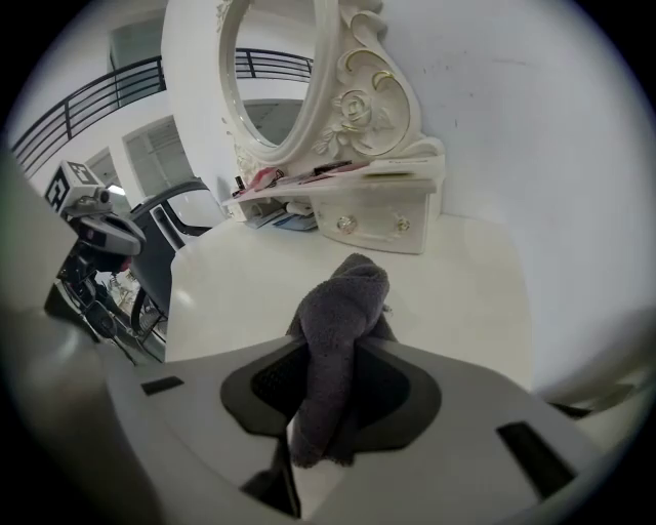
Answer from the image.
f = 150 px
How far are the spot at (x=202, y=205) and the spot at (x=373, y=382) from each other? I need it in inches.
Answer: approximately 42.4in
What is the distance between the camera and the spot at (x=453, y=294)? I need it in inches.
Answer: approximately 4.8in
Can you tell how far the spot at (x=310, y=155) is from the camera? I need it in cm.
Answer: approximately 31.0cm
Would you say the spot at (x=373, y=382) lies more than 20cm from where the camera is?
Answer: no
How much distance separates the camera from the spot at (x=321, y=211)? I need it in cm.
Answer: approximately 22.8cm
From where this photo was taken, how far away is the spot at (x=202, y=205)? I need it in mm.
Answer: approximately 710mm
